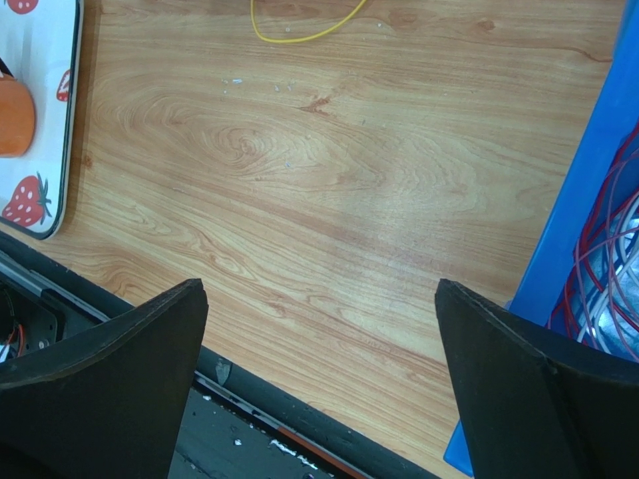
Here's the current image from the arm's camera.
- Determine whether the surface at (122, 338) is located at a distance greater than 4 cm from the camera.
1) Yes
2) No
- 1
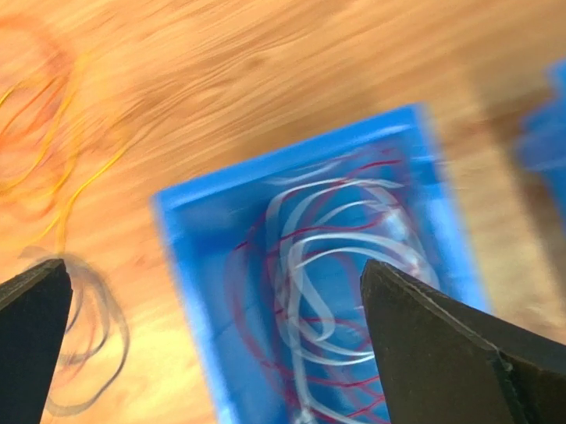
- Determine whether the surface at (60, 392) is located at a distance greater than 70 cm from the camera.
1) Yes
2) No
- 2
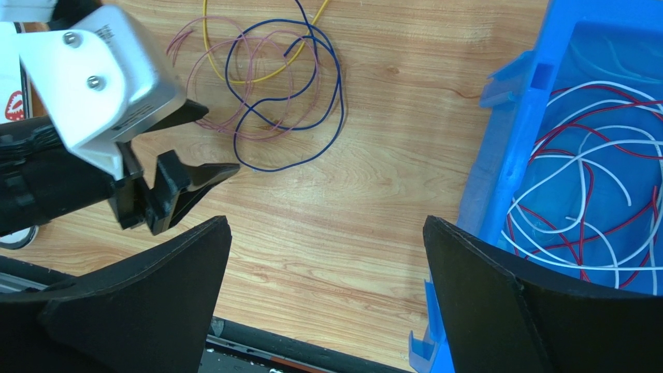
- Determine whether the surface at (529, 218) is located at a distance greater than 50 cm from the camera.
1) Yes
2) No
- 2
